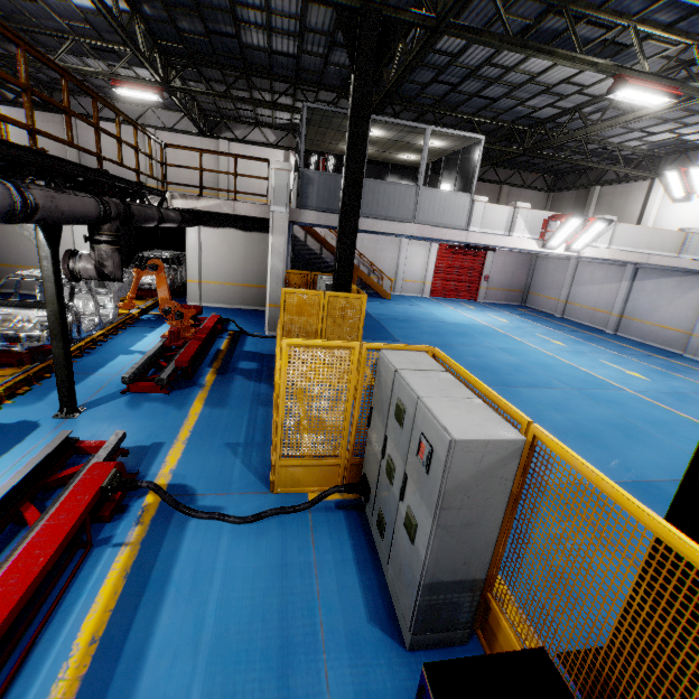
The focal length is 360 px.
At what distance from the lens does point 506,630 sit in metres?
3.05

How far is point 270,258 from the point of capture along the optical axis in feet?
37.8

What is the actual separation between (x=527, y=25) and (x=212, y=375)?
11910 millimetres

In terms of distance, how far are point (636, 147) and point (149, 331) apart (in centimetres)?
2278

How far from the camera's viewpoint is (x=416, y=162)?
1657 cm

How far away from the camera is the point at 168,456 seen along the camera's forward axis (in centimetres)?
552

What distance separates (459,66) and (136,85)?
450 inches

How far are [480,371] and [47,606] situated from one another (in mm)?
10490

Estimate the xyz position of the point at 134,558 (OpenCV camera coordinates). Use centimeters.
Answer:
(-229, 223, 385)

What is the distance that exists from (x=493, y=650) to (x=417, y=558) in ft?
3.81

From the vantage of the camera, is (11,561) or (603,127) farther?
(603,127)

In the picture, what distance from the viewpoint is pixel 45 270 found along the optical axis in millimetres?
5511

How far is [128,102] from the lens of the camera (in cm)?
1920

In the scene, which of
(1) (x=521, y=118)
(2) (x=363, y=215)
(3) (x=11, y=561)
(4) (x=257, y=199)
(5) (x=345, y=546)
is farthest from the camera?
(4) (x=257, y=199)

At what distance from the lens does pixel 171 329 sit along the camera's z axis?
30.2ft

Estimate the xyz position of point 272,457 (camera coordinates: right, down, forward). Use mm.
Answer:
(-1037, 1456, 4859)

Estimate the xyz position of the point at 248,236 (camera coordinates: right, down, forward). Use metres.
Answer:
(-4.22, -4.70, 14.86)

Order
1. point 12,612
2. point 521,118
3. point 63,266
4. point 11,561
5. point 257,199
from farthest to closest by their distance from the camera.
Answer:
point 257,199, point 521,118, point 63,266, point 11,561, point 12,612

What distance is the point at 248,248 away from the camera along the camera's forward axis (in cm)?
1500

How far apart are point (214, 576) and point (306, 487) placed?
5.30 feet

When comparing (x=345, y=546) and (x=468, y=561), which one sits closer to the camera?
(x=468, y=561)

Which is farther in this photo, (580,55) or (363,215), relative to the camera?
(363,215)

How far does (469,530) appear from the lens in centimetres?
294
